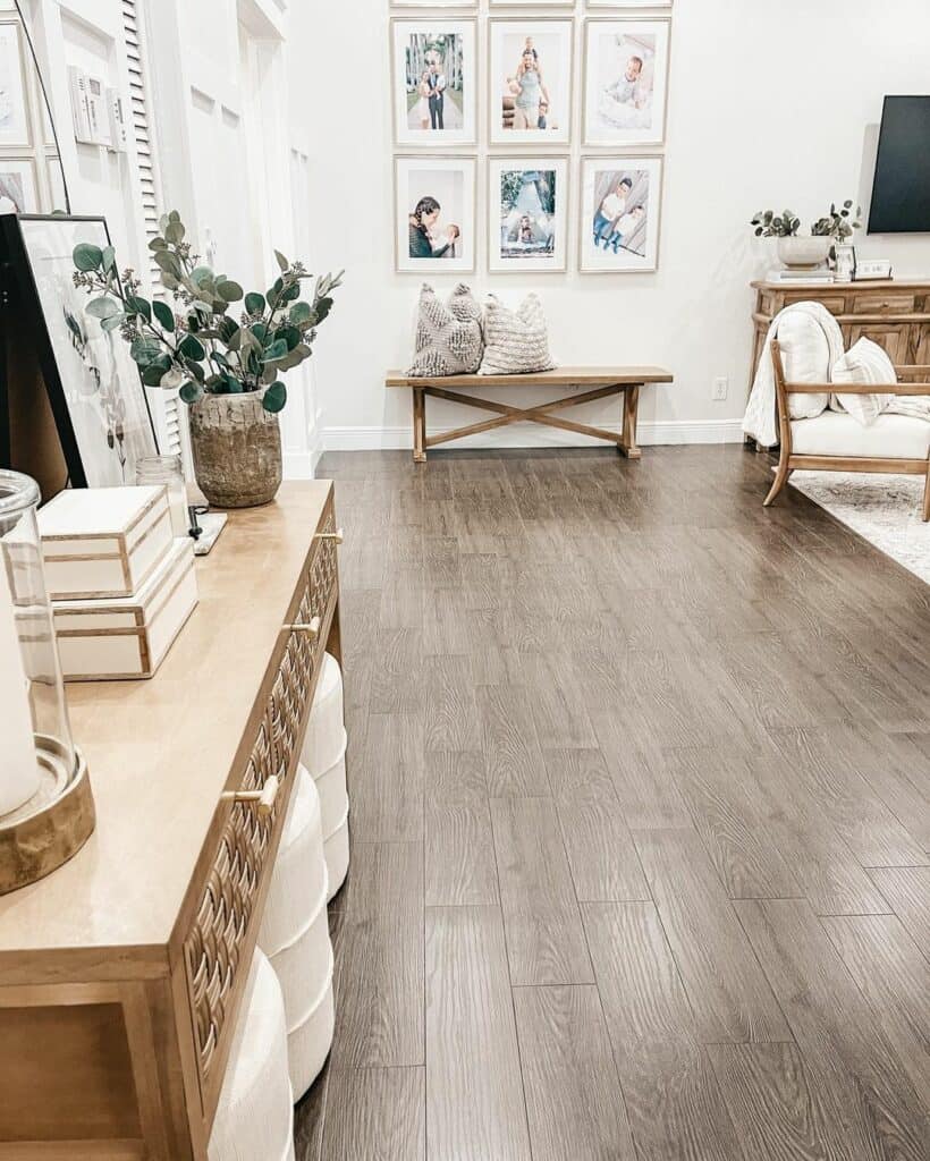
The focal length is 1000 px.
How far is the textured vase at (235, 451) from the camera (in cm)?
184.4
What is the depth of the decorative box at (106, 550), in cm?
116.4
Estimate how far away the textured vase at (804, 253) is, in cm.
558.2
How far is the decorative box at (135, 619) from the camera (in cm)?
116.7
